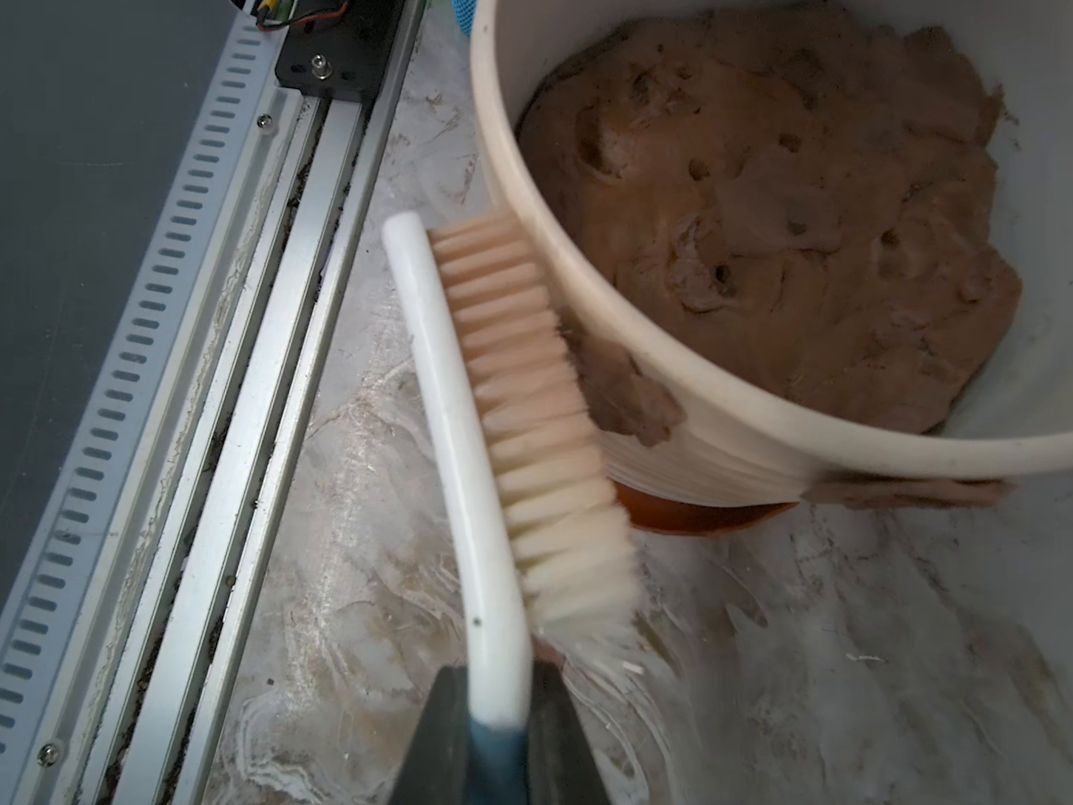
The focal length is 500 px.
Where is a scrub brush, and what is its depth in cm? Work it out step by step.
Position in the image: (546, 566)
Endpoints: (452, 534), (624, 511)
Size in pixels = √((624 - 452)² + (534 - 511)²) = 174 px
Actual size ≈ 3.0 cm
Depth = focal length × actual size / size in pixels = 500 × 3.0 / 174 = 8.6 cm
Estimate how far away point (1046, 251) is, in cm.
16.0
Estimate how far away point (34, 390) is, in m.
0.296
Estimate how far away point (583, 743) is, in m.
0.074
